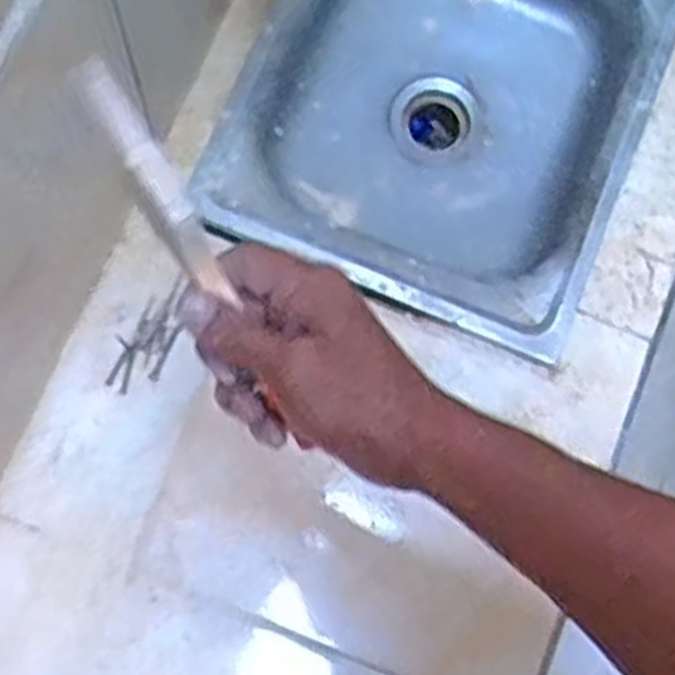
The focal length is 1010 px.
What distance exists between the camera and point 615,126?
106.6 centimetres

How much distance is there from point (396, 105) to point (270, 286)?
76.5 cm

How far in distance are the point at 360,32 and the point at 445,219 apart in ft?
0.77

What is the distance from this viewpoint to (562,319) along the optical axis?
1013 millimetres

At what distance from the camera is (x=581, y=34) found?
1.16 m

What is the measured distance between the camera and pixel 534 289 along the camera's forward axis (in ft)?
3.31

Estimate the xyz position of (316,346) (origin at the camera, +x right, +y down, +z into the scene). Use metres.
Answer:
(-0.009, 0.004, 0.445)

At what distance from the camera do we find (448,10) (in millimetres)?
1181

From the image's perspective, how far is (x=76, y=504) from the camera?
0.95m

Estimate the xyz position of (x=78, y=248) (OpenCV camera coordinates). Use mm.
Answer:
(-243, -83, 945)

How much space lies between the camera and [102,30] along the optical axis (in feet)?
2.46

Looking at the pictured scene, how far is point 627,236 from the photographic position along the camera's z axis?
1047 millimetres

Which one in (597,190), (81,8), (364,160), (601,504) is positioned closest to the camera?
(601,504)

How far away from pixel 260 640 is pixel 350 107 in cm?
59.7

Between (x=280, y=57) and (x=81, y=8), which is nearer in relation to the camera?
(x=81, y=8)

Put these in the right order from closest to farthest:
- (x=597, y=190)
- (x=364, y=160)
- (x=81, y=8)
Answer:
(x=81, y=8)
(x=597, y=190)
(x=364, y=160)

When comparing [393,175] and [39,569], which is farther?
[393,175]

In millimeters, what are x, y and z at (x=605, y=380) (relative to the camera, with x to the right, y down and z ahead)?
(268, 44, 1009)

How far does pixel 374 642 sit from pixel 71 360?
39.6 cm

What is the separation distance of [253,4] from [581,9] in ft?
1.24

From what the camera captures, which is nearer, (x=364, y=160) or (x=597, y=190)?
(x=597, y=190)

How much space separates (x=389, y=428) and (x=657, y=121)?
76.6cm

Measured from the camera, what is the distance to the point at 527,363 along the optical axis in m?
1.00
